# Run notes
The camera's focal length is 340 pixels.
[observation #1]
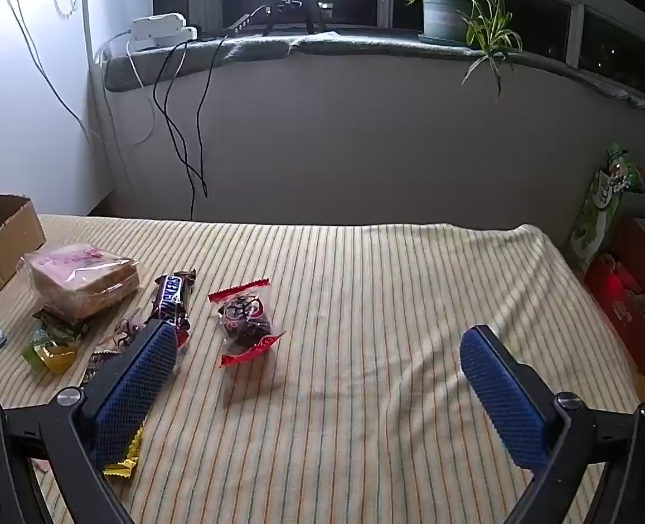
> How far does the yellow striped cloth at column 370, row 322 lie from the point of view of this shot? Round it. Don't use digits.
Twenty-eight centimetres.
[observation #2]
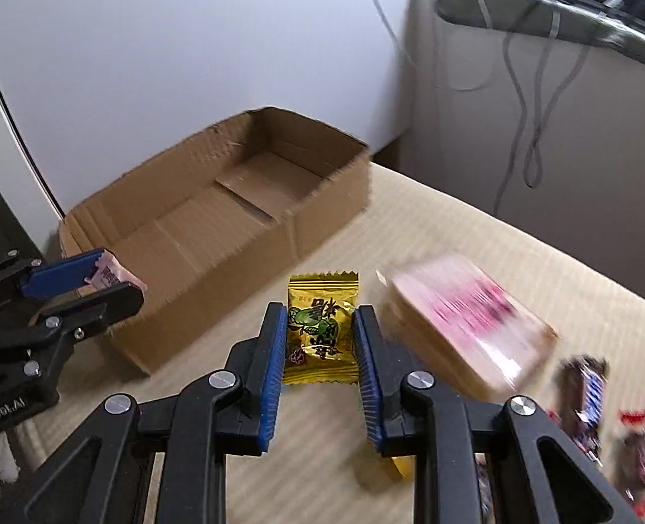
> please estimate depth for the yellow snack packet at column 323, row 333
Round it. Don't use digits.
Twelve centimetres.
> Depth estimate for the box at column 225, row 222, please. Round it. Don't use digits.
Thirty-two centimetres.
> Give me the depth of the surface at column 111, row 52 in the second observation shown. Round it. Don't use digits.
Twenty-two centimetres.
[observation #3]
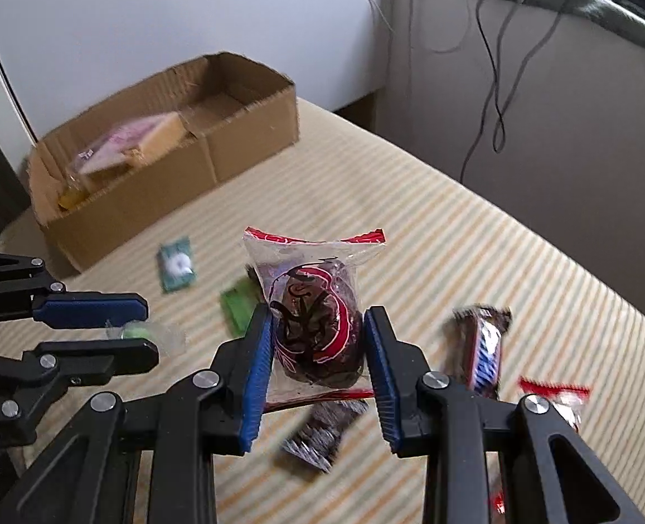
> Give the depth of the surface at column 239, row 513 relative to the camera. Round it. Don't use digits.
Fifteen centimetres.
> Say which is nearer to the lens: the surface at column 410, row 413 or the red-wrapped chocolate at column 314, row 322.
The surface at column 410, row 413.
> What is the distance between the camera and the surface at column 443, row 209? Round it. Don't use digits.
Twenty-seven centimetres.
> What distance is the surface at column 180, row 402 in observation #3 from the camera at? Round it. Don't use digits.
Seven centimetres.
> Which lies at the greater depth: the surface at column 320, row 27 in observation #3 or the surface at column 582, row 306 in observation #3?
The surface at column 320, row 27 in observation #3.
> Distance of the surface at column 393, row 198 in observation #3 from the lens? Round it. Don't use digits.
Twenty-eight centimetres.
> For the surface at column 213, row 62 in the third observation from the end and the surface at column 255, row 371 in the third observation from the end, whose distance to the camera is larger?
The surface at column 213, row 62 in the third observation from the end.
